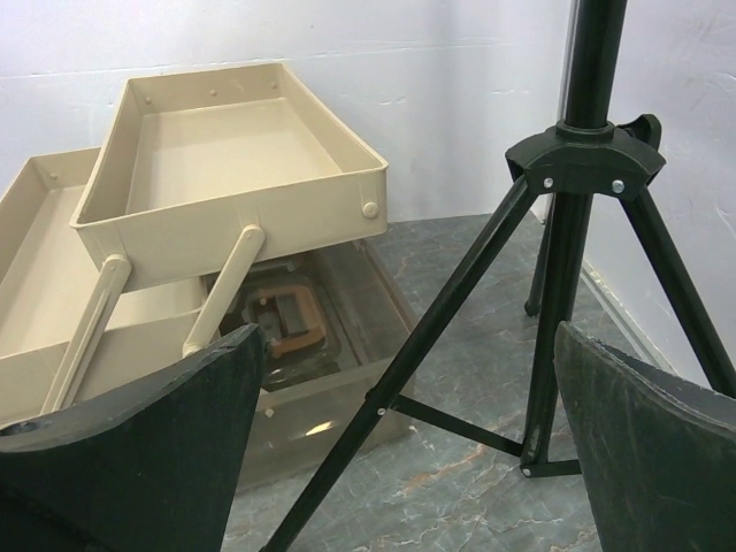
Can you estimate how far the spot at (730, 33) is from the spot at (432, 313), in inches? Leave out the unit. 14.1
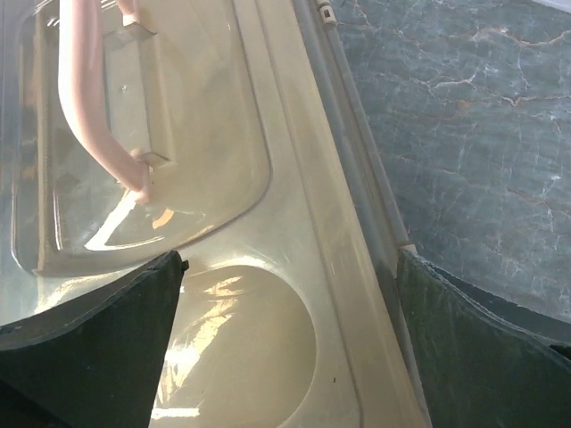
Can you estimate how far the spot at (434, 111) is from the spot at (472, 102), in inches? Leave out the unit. 1.4
